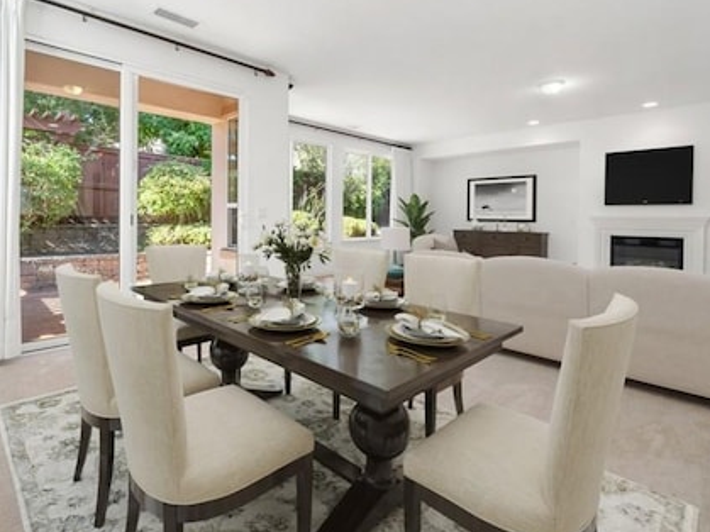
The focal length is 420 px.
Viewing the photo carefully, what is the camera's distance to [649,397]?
2.97 m

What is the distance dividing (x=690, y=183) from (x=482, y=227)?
309 centimetres

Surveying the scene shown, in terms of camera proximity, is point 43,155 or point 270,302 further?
point 43,155

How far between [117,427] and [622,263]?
720cm

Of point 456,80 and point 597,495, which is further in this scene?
point 456,80

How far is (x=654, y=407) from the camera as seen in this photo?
282 cm

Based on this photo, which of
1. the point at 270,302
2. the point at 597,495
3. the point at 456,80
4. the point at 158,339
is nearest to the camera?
the point at 158,339

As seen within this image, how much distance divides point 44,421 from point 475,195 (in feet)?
25.7

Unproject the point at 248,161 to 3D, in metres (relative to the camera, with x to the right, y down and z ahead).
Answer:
(-1.16, -1.13, 4.28)

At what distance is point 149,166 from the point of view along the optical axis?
369cm

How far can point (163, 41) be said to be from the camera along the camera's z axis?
11.3 feet

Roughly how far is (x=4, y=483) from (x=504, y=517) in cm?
198

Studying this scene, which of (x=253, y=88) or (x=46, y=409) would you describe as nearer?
(x=46, y=409)

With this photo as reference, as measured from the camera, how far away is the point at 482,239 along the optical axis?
26.3 feet

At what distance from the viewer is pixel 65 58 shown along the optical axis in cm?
302

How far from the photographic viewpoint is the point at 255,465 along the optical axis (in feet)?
4.18

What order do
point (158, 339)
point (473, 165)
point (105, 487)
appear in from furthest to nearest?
point (473, 165)
point (105, 487)
point (158, 339)

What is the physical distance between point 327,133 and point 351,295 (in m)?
5.92

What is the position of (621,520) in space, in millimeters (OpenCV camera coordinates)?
(990, 954, 1821)

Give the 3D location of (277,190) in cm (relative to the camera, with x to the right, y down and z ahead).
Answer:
(-91, -87, 458)

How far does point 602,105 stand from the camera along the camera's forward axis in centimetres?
607

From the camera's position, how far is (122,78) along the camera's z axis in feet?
10.8

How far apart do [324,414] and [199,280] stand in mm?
1066
